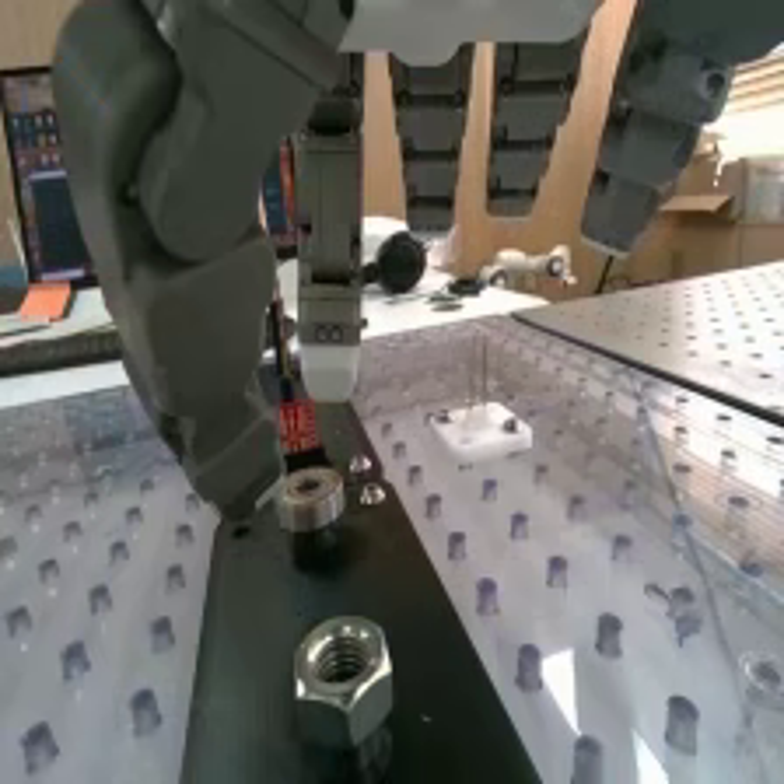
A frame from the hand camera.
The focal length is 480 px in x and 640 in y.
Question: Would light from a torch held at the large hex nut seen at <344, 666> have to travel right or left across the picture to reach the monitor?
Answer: left

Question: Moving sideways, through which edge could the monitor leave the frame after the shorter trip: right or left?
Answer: left

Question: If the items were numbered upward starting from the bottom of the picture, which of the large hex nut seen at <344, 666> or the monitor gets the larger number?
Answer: the monitor

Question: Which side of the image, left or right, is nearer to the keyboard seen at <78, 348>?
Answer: left

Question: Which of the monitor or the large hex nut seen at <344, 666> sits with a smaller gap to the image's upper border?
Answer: the monitor

